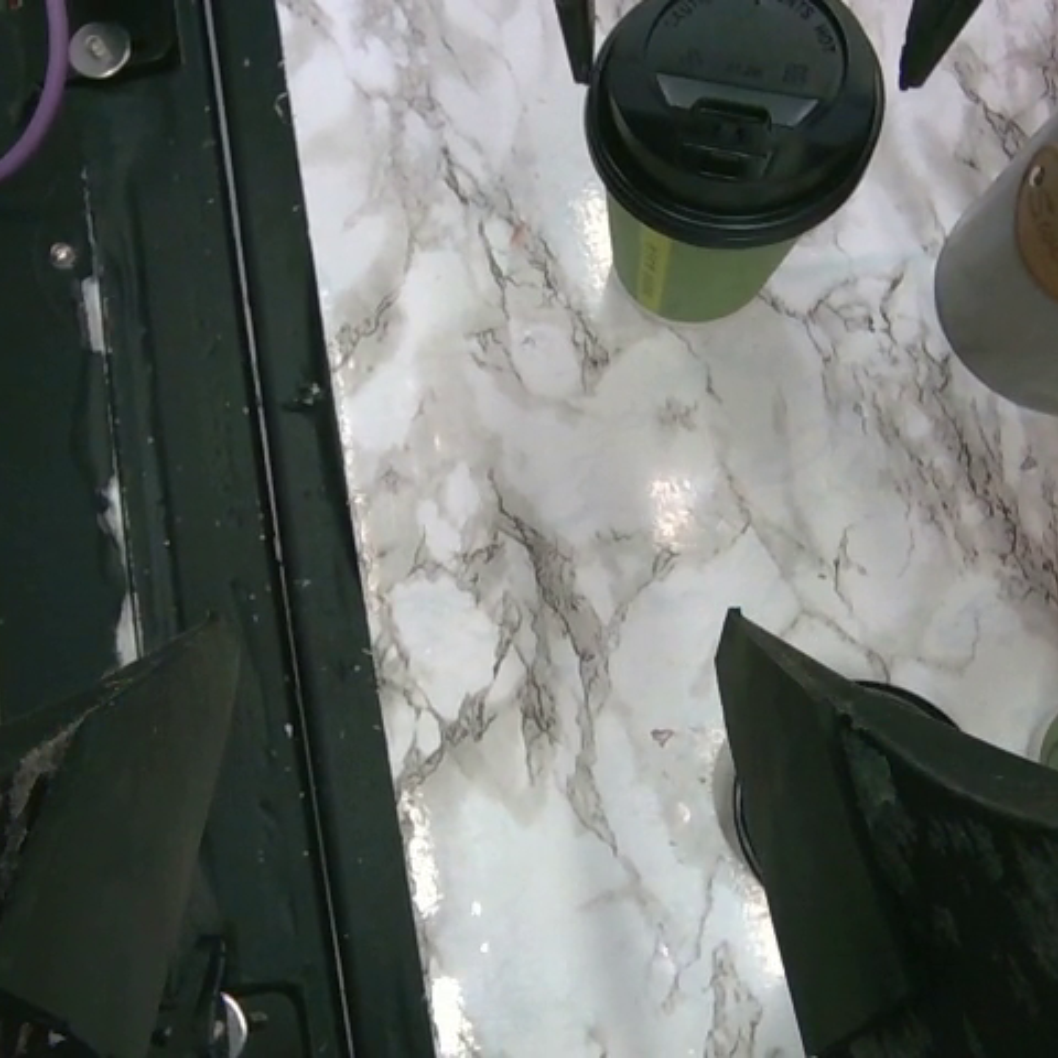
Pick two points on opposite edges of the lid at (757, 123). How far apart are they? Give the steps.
Actual size ≈ 8.5 cm
Endpoints: (587, 123), (878, 123)
Size in the image = 878 − 587 = 291 px
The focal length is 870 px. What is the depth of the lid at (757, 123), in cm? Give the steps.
Depth = focal length × actual size ÷ size in the image = 870 × 8.5 ÷ 291 = 25.4 cm
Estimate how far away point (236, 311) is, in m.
0.385
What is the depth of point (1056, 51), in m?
0.372
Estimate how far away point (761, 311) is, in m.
0.364
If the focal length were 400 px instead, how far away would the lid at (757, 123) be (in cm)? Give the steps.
Depth = focal length × actual size ÷ size in the image = 400 × 8.5 ÷ 291 = 11.7 cm
